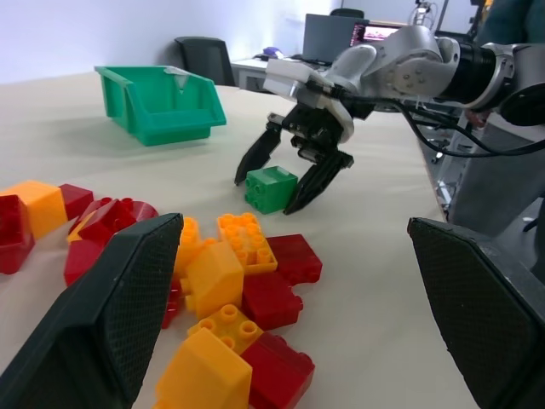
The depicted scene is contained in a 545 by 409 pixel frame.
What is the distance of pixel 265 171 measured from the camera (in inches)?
13.29

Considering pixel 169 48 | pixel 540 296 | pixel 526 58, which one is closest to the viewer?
pixel 540 296

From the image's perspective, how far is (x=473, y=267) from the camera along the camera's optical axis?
7.2 cm

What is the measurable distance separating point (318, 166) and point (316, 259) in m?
0.11

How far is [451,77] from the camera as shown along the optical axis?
32.8 centimetres

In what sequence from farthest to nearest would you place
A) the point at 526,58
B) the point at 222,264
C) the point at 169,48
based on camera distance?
the point at 169,48
the point at 526,58
the point at 222,264

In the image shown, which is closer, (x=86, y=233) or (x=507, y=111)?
(x=86, y=233)

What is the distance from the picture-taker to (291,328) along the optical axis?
0.22 m

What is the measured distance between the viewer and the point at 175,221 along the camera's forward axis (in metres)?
0.10

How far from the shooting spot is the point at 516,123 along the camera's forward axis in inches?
13.53

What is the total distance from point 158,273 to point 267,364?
0.360 ft

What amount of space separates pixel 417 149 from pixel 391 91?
256mm

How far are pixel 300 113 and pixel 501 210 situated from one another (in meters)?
0.78

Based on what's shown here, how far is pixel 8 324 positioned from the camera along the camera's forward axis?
19.7cm

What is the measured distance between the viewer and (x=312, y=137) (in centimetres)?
33.2

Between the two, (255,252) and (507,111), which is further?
(507,111)

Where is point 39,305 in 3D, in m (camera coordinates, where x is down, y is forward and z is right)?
(0.063, 0.209, -0.147)

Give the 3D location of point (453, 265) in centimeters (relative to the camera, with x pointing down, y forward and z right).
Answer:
(1.4, 7.9, 4.3)

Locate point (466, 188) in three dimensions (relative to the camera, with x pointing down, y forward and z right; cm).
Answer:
(-4.7, 90.8, 52.8)

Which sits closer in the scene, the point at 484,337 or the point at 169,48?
the point at 484,337

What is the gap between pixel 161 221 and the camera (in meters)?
0.09

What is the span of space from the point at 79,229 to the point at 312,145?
0.22 meters

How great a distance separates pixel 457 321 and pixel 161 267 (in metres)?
0.07
